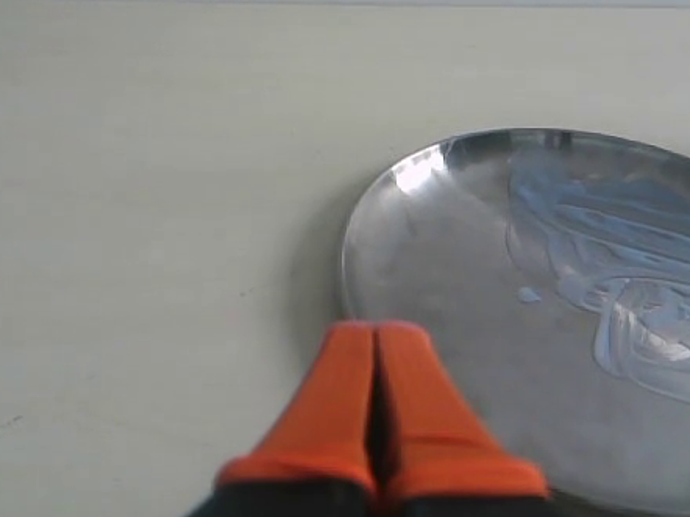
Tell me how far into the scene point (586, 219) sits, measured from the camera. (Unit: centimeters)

42.8

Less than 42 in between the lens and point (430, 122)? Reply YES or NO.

YES

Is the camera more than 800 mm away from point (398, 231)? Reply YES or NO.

NO

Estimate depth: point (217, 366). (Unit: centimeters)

34.7

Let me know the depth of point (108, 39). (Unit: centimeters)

58.7

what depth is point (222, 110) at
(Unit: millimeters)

512

